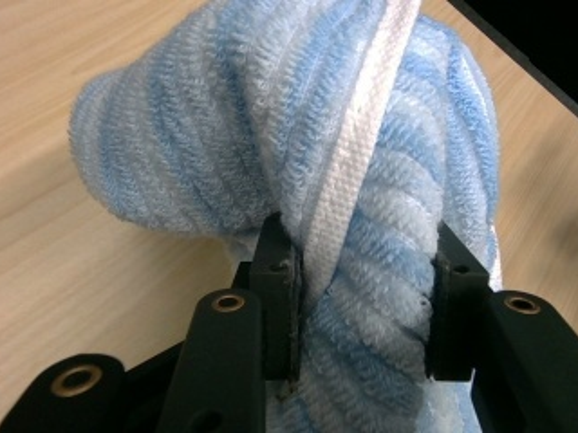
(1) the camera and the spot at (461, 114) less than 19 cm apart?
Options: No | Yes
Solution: Yes
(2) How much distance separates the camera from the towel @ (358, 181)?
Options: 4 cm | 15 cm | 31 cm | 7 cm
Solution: 7 cm
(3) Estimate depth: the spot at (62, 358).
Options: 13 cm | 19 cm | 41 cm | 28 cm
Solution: 19 cm
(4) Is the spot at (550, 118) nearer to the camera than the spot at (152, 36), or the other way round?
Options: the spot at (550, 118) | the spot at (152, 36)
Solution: the spot at (152, 36)
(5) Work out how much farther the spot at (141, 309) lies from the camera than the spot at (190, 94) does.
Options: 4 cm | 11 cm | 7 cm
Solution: 11 cm
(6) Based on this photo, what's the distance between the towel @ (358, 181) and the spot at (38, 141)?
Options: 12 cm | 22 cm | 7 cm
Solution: 22 cm
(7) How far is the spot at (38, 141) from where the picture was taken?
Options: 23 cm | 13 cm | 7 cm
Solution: 23 cm
